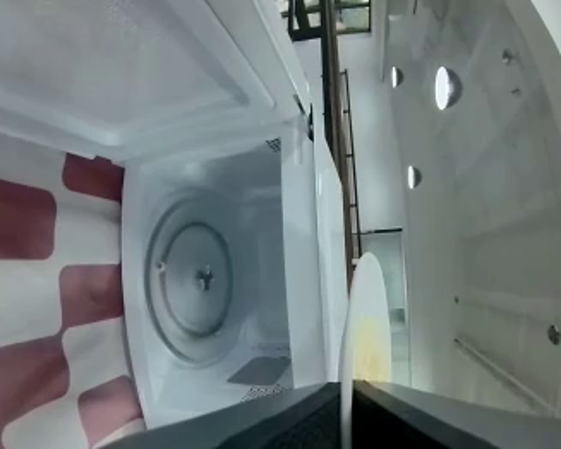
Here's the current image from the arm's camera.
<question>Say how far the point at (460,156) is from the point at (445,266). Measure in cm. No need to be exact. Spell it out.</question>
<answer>two hundred forty-four centimetres</answer>
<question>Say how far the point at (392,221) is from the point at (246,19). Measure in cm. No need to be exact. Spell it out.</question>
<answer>six hundred twenty-seven centimetres</answer>
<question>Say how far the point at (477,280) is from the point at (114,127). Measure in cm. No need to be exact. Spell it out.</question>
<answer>five hundred fifty-five centimetres</answer>
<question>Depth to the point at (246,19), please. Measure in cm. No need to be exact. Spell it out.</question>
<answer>twelve centimetres</answer>
